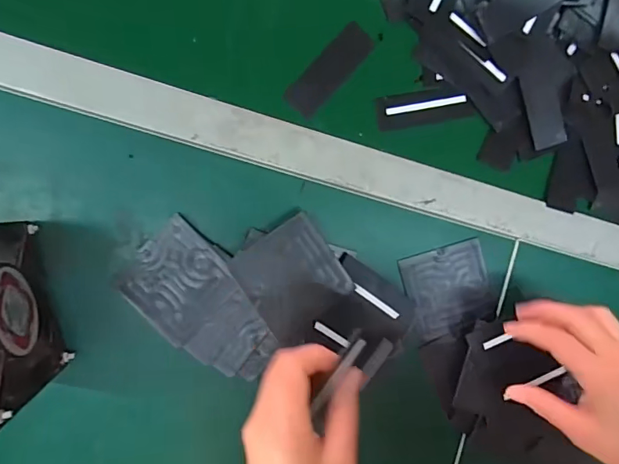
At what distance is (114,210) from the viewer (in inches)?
14.70

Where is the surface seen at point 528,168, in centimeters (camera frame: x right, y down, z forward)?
(20.6, -6.0, 43.2)

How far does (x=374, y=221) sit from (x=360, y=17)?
0.182 m

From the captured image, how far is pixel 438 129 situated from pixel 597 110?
0.152m

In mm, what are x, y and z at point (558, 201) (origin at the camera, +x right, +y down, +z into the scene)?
(238, -29, 439)

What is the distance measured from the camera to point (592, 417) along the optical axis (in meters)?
0.337

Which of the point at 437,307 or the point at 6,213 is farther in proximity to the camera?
the point at 437,307

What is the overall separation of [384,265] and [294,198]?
0.101m

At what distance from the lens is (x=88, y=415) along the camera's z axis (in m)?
0.381

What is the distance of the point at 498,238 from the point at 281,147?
21.8cm

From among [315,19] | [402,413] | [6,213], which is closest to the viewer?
[6,213]

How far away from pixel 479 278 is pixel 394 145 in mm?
147

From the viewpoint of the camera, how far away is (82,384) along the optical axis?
1.243 ft

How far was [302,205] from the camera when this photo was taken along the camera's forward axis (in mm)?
399

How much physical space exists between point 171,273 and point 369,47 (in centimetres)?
26.1

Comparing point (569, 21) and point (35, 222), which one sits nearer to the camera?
point (35, 222)

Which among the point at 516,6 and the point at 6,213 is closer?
the point at 6,213

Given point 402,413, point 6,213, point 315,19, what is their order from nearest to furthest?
point 6,213
point 315,19
point 402,413

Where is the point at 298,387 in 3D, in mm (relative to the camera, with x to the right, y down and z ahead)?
(-6, 93, 274)

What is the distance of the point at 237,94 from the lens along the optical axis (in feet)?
1.282

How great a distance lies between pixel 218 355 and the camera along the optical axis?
381 millimetres

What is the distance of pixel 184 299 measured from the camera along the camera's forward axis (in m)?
0.377

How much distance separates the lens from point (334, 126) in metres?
0.405
